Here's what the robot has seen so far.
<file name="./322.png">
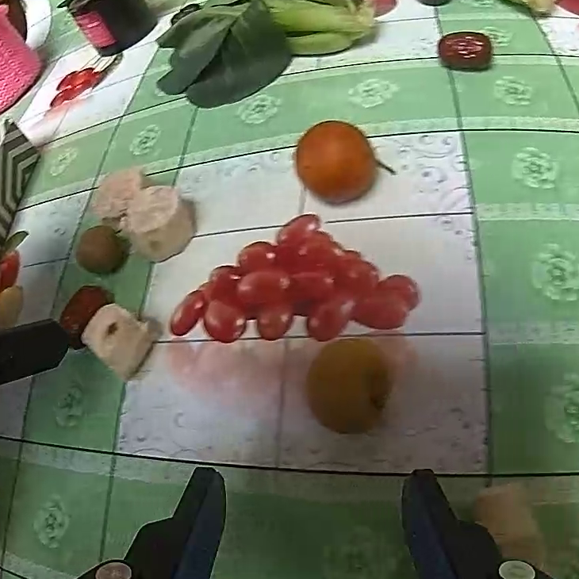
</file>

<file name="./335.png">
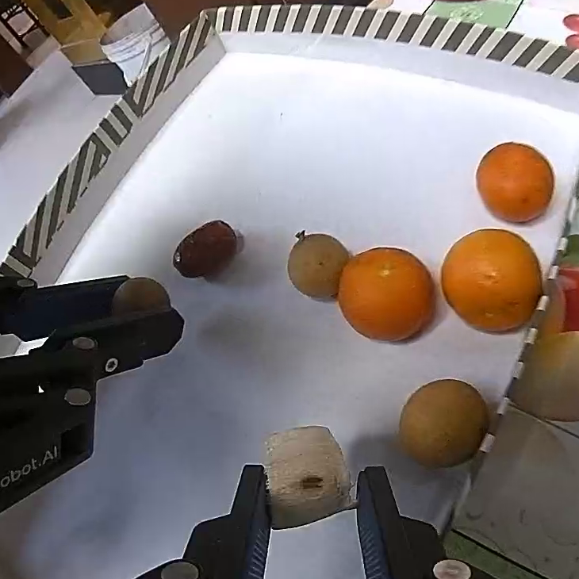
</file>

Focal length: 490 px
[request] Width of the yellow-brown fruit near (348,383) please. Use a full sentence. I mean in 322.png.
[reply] The estimated width of the yellow-brown fruit near (348,383) is 0.026 meters.
